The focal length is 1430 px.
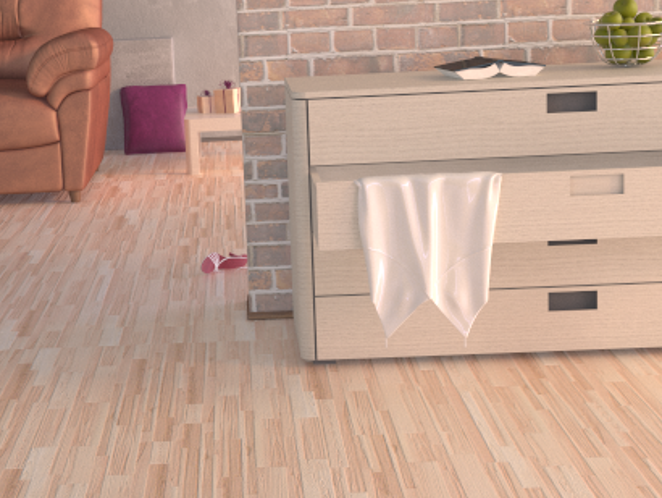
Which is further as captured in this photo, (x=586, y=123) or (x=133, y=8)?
(x=133, y=8)

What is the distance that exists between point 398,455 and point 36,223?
2726 mm

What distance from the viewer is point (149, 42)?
690cm

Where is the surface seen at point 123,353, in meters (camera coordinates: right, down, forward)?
(-0.49, 0.25, 3.35)

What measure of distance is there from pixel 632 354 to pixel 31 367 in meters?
1.34

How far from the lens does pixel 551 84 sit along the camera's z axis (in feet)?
10.2

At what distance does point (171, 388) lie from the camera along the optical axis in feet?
10.1

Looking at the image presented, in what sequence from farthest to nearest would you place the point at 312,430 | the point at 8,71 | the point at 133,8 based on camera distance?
1. the point at 133,8
2. the point at 8,71
3. the point at 312,430

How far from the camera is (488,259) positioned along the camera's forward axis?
2940mm

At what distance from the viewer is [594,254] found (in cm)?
318

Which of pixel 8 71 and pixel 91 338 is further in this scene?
pixel 8 71

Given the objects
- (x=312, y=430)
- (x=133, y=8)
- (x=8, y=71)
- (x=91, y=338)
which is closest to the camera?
(x=312, y=430)

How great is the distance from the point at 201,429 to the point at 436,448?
462 millimetres

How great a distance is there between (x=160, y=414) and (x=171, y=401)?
86mm

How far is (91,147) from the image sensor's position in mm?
5536

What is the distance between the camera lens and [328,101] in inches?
121

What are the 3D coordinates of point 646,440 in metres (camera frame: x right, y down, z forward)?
(0.57, 0.35, 2.70)

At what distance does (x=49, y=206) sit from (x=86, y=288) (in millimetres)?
1480

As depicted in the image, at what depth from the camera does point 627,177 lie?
9.64 ft

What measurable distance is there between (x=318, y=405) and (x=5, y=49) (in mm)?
3480

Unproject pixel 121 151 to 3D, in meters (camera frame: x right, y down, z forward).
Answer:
(-1.02, -0.48, 6.94)

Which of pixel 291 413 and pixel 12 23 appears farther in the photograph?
pixel 12 23

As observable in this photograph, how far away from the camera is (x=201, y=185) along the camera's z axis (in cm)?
581
